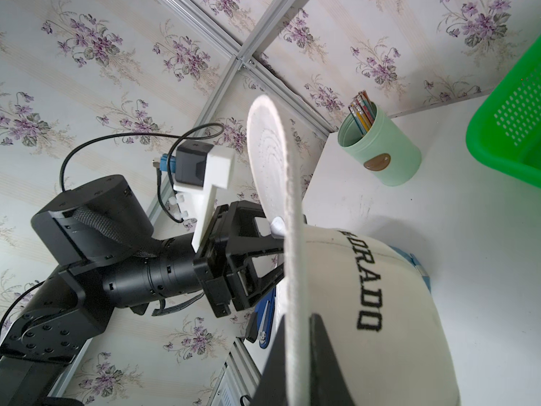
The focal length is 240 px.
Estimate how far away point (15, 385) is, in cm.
22.5
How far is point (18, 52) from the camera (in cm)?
50.9
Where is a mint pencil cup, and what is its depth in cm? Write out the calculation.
Location: (386, 152)
Opposite edges: (347, 116), (413, 174)
Size in the image = sqrt((413 - 347)^2 + (174 - 116)^2) = 88 px
Physical size ≈ 18.1 cm
Distance from the camera = focal length * physical size / size in the image = 240 * 18.1 / 88 = 49.4 cm
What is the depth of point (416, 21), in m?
0.46
